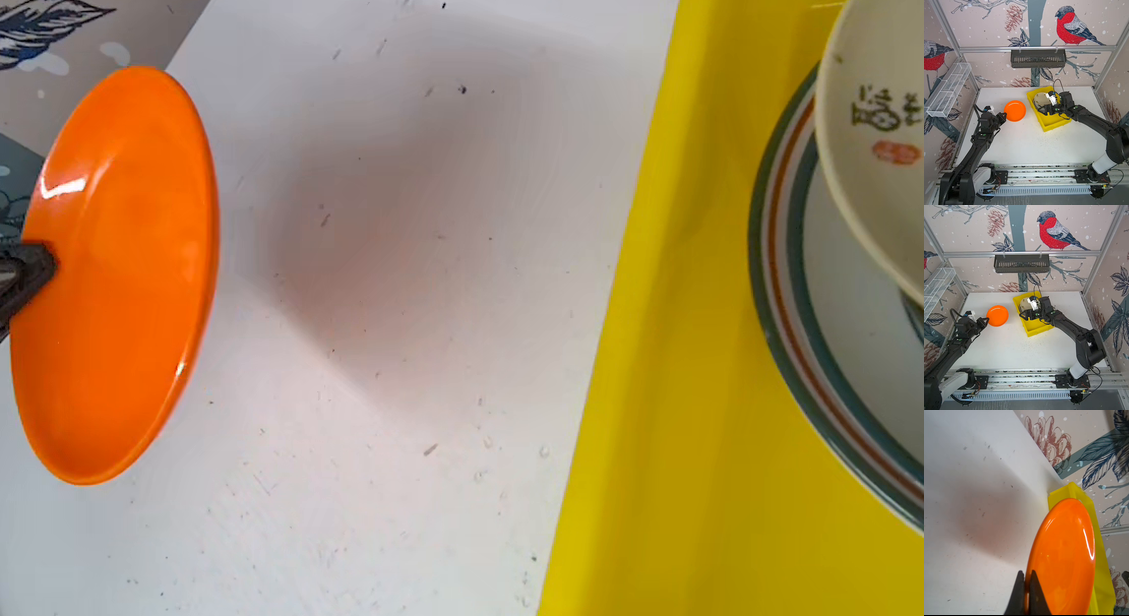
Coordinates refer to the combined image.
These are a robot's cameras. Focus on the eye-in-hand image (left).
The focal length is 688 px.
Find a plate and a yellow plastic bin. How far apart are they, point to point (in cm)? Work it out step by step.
Plate: pixel (123, 279), depth ≈ 27.6 cm
Yellow plastic bin: pixel (649, 321), depth ≈ 18.9 cm
Difference in the image plane ≈ 18.4 cm
Depth difference = 27.6 - 18.9 = 8.7 cm
Distance = √(difference in the image plane² + depth difference²) = √(18.4² + 8.7²) = 20.4 cm
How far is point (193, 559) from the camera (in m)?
0.375
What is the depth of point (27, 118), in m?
0.610
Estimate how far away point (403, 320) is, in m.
0.356
